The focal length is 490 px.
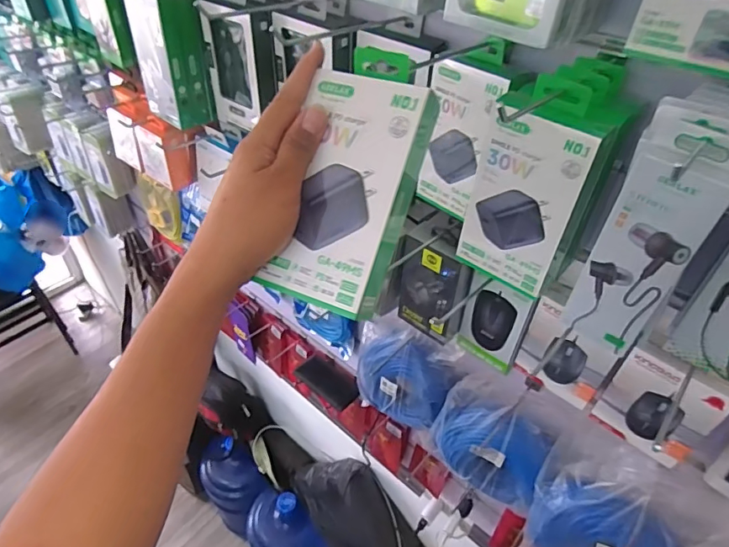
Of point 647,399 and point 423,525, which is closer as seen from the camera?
point 647,399

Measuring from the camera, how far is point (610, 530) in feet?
2.002

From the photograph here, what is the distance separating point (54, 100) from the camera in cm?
116.3

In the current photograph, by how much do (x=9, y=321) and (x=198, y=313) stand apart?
231.6 centimetres

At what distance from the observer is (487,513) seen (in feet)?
3.234

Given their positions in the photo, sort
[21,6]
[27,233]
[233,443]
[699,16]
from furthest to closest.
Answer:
[27,233]
[233,443]
[21,6]
[699,16]

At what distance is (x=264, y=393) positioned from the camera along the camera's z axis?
1564mm

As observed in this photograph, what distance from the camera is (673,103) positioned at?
1.130 feet

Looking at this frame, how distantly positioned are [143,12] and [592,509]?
33.77 inches

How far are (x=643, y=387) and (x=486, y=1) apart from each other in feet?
1.321

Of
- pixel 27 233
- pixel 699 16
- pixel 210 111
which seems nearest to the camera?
pixel 699 16

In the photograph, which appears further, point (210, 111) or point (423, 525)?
point (423, 525)

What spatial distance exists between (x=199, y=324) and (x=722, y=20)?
41.3 centimetres

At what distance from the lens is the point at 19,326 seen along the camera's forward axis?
7.123ft

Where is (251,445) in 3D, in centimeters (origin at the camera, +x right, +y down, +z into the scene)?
(-35.4, 54.0, 152.5)

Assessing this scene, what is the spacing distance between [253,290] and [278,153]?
0.839m

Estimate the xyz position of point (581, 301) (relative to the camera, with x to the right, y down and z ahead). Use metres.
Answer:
(0.187, 0.024, 0.424)

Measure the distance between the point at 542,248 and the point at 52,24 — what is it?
1062 millimetres

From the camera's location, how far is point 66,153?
128.3 centimetres

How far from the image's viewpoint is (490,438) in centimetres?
70.6

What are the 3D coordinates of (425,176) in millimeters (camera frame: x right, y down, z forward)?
(70, -112, 564)

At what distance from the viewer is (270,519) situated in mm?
1464

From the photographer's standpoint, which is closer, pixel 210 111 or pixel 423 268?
pixel 423 268
